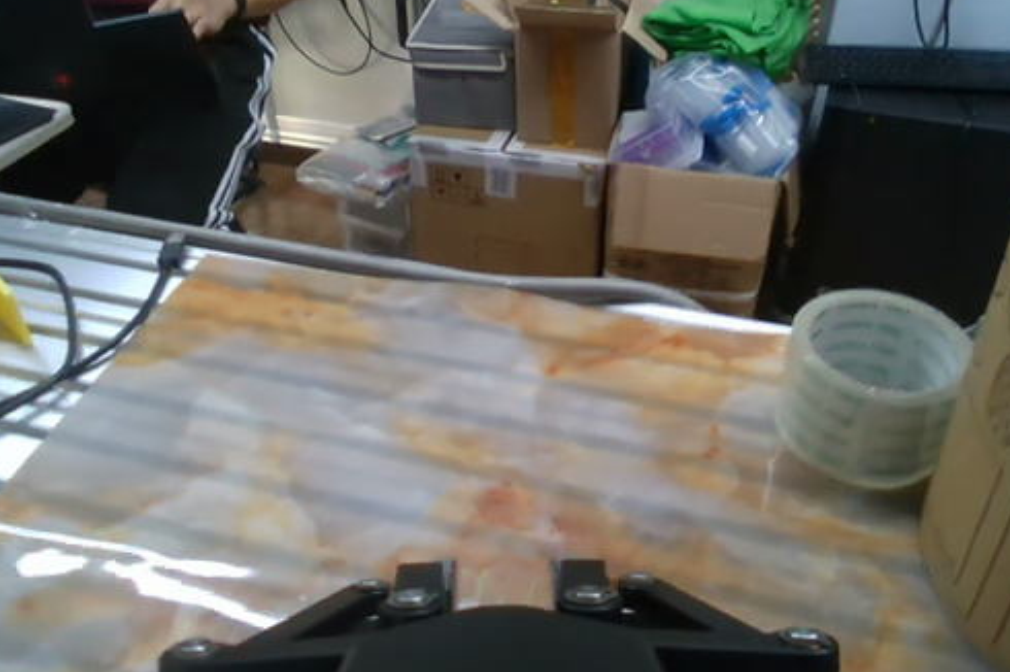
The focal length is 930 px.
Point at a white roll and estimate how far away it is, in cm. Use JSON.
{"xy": [879, 349], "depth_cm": 54.5}
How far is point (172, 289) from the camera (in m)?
0.64
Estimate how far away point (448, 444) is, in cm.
52.6
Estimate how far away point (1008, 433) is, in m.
0.38
